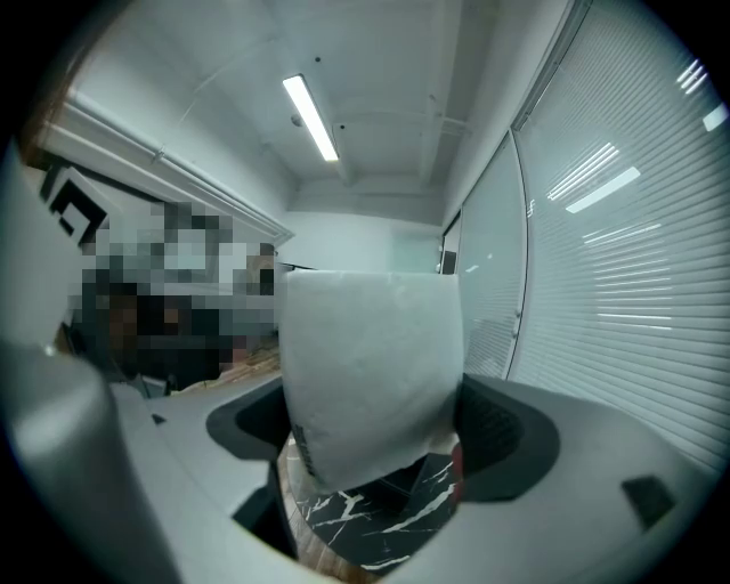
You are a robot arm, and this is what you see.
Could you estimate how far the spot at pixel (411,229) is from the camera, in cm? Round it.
approx. 290 centimeters
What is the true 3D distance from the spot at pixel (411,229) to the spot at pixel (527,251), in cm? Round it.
approx. 241 centimeters
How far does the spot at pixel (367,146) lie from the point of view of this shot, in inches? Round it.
approx. 95 inches
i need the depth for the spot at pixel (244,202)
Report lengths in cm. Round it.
approx. 205 centimeters
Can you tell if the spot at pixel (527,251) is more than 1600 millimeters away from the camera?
no
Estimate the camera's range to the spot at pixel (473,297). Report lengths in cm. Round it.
approx. 123 centimeters
